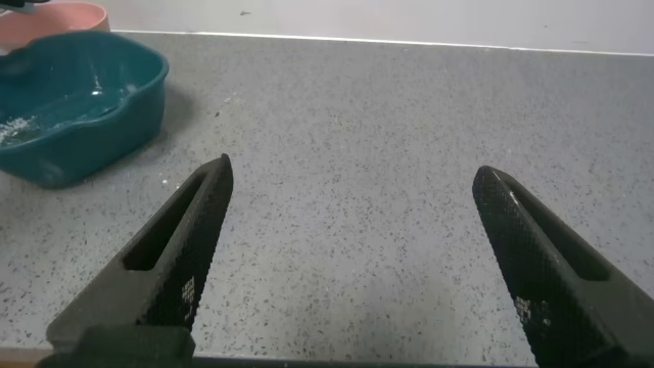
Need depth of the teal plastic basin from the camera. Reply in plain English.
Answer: Looks like 43.3cm.
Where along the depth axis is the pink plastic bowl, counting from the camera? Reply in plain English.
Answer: Roughly 48.0cm.
